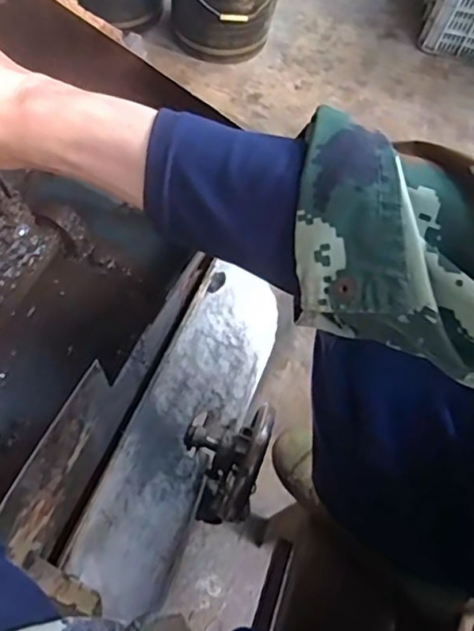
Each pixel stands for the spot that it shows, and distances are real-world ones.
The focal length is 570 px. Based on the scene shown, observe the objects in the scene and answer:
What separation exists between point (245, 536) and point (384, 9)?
69.04 inches

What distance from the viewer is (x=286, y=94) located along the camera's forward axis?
1714 mm

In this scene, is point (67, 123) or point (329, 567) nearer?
point (67, 123)

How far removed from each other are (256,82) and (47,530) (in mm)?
1600

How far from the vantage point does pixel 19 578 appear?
25.3 centimetres

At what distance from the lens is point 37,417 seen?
0.531m

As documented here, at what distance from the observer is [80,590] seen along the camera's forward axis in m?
0.436

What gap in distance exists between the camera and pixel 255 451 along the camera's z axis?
55.3 cm

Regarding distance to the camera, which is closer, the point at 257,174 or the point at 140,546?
the point at 257,174

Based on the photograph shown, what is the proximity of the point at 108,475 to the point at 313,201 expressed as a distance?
0.286m

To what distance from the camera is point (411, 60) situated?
1.841 meters

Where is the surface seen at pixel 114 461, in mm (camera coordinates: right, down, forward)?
(-98, 109, 452)

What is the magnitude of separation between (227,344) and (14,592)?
0.368 m

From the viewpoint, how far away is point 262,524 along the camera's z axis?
1208mm

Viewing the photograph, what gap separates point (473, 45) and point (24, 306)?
1.800 meters

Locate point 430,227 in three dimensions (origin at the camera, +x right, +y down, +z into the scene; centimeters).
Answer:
(8.9, -4.4, 27.3)

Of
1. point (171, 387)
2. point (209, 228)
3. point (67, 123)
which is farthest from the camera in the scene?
point (171, 387)

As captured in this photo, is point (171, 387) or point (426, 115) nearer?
point (171, 387)

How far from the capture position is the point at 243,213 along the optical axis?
0.933 ft

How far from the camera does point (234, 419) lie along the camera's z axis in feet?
2.036

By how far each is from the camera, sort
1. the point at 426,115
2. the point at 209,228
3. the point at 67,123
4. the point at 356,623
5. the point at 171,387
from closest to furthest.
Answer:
the point at 67,123 → the point at 209,228 → the point at 171,387 → the point at 356,623 → the point at 426,115

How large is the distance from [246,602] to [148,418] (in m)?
0.802

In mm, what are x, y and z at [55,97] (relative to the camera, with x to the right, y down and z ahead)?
(-91, -109, 261)
